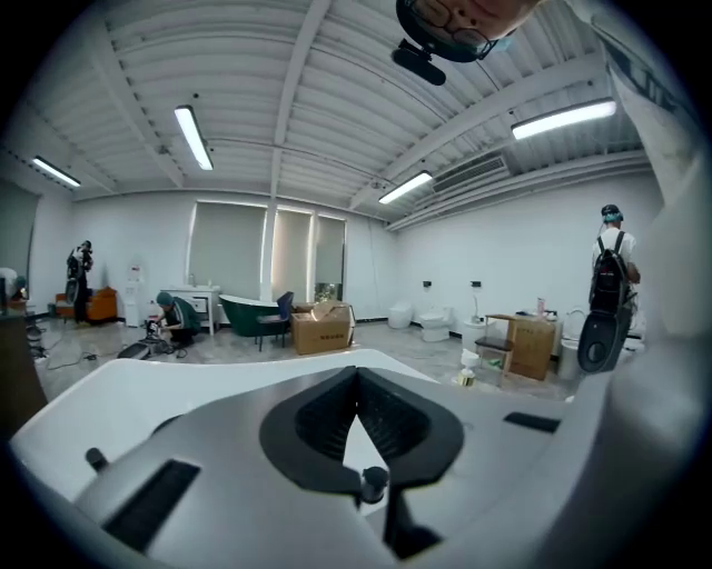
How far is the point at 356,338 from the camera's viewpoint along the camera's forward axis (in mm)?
3052

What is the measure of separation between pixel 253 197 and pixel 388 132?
2.98 metres

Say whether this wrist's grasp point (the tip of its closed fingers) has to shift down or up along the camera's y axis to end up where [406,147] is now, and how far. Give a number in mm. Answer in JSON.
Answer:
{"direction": "up", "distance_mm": 2019}

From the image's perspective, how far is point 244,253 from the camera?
3.16 m

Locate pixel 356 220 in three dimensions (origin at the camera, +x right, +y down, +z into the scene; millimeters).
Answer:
(34, -1693, 4244)

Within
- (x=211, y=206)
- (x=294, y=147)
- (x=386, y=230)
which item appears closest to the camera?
(x=294, y=147)

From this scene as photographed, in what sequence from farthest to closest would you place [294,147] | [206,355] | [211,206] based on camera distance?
[211,206] > [294,147] > [206,355]

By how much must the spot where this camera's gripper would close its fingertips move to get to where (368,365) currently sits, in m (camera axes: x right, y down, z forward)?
(0.071, 0.412, 0.810)

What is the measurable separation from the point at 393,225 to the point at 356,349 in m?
3.19

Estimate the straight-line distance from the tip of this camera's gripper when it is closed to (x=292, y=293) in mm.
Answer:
2548

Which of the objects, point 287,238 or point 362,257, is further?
point 362,257

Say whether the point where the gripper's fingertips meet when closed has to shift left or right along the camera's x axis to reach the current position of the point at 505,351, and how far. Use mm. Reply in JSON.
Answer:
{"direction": "right", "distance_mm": 1477}

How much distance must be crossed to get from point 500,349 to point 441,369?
744 millimetres

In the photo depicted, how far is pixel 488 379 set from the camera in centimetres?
144.0

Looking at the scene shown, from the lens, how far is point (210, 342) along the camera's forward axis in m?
2.08

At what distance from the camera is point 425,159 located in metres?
2.13

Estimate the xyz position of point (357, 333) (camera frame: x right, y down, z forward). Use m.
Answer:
(0.049, 0.988, 3.309)

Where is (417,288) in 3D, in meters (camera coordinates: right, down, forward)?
(1.557, 0.084, 4.049)

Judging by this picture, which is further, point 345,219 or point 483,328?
point 345,219

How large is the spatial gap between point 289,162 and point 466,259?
365.7cm

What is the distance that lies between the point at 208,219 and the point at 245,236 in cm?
91.4

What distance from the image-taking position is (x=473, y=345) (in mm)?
2086

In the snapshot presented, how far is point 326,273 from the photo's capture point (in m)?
4.05

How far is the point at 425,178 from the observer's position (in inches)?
85.38

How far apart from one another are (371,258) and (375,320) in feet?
5.53

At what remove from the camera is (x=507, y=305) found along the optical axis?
219.4 centimetres

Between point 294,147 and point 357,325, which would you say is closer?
point 294,147
